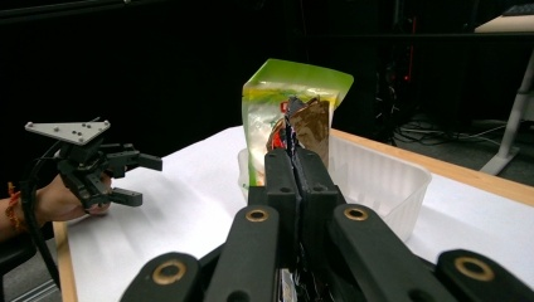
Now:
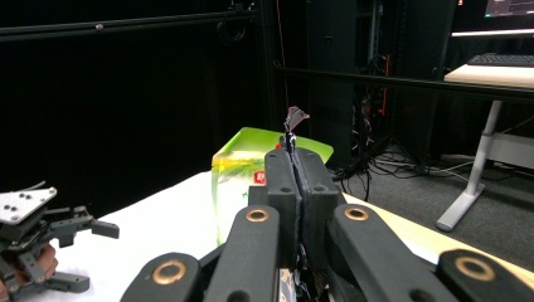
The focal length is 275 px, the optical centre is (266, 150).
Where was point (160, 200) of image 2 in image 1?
[194, 150]
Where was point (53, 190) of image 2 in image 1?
[107, 123]
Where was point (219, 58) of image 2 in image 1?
[240, 29]
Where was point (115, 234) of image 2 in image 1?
[159, 166]
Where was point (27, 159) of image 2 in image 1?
hidden
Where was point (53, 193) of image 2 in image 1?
[107, 125]
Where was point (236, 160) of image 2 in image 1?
[263, 90]
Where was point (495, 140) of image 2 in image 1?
[532, 98]
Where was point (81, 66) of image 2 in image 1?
[112, 40]
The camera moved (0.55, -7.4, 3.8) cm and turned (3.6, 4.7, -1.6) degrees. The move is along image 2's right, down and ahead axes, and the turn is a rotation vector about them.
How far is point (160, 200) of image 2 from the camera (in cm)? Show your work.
In image 1: (194, 150)
Lens distortion: small
Corrected for the turn = (194, 150) rotated by (-3.6, -4.7, 1.6) degrees = (169, 165)
Parallax in y = 165 − 200 = -35 px
Pixels from centre = 165 − 150 = 15 px
Depth = (focal length × move down − pixels from centre × move ahead) ÷ parallax = (275 × (-7.4) − 15 × 3.8) ÷ (-35) = (-2035 − 57) ÷ (-35) = -2092 ÷ (-35) = 59.8 cm
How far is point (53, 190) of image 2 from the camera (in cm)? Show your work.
In image 1: (107, 123)
Lens distortion: small
Corrected for the turn = (107, 123) rotated by (-3.6, -4.7, 1.6) degrees = (77, 134)
Parallax in y = 134 − 190 = -56 px
Pixels from centre = 134 − 150 = -16 px
Depth = (focal length × move down − pixels from centre × move ahead) ÷ parallax = (275 × (-7.4) − (-16) × 3.8) ÷ (-56) = (-2035 − (-60.8)) ÷ (-56) = -1974.2 ÷ (-56) = 35.3 cm
